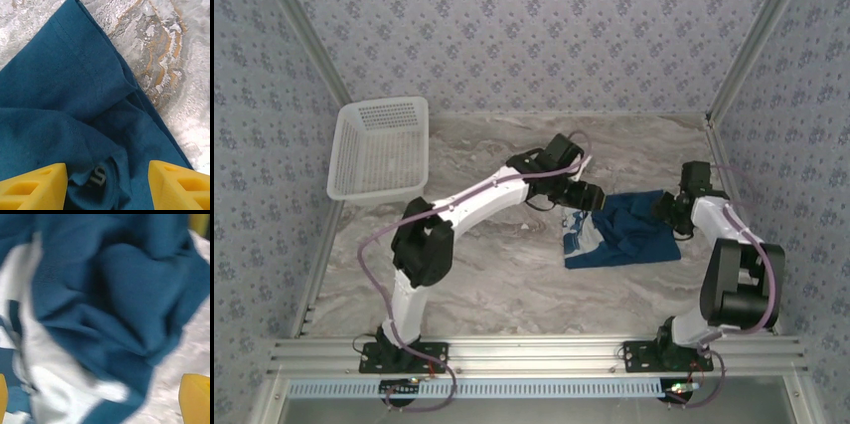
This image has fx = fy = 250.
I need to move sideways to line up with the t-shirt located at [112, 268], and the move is 0.6 inches to the right.
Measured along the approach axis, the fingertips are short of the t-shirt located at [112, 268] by 4.6 inches.
